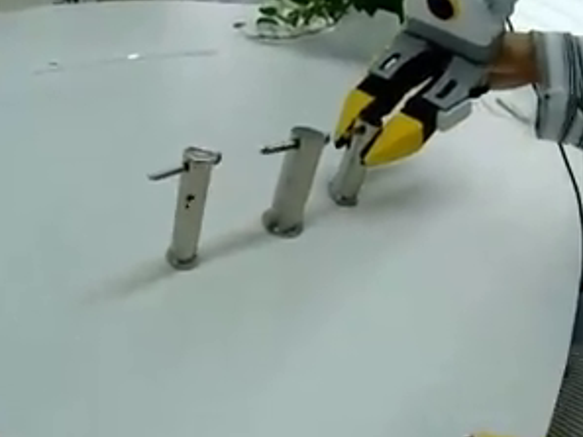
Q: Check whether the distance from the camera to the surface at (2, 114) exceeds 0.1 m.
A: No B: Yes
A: B
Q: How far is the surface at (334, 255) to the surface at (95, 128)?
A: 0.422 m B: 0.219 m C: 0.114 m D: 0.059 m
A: B
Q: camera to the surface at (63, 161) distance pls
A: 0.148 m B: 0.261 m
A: B
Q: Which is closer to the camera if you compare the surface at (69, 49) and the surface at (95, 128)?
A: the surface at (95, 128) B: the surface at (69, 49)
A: A
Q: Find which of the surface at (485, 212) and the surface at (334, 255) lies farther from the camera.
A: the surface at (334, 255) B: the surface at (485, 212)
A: B
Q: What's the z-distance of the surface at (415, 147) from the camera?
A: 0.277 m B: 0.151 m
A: A
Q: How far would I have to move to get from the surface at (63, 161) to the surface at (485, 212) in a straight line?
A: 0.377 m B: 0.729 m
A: A
